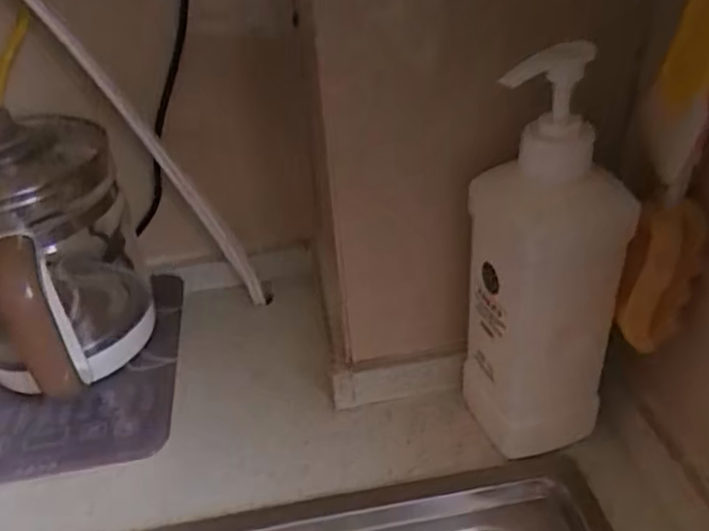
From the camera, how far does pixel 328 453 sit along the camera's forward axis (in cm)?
48.1

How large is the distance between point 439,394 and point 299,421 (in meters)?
0.116

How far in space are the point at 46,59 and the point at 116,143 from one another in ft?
0.266

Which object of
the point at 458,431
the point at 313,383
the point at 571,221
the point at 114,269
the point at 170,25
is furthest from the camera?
the point at 170,25

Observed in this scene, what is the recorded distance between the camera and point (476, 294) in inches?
16.94

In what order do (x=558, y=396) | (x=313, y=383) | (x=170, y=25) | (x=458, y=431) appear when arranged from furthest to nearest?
(x=170, y=25)
(x=313, y=383)
(x=458, y=431)
(x=558, y=396)

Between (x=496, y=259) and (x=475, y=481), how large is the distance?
164mm

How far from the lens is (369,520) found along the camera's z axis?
43.2 centimetres

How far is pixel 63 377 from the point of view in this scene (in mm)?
437

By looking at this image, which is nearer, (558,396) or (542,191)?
(542,191)

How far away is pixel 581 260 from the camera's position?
1.222ft

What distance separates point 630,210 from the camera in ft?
1.199

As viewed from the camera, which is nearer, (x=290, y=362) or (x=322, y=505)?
(x=322, y=505)

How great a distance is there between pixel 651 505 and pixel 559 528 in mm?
62

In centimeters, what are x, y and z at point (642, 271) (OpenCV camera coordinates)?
(17.0, 0.4, 37.1)

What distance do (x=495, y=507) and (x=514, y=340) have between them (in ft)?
0.410

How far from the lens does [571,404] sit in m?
0.443

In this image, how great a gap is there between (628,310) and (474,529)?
0.603ft

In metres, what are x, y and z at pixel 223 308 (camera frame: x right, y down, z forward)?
(-0.135, 0.044, 0.644)

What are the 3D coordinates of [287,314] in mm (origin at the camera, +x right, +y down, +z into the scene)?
(-68, 50, 632)

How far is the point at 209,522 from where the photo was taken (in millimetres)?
436

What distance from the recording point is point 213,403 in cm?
52.9
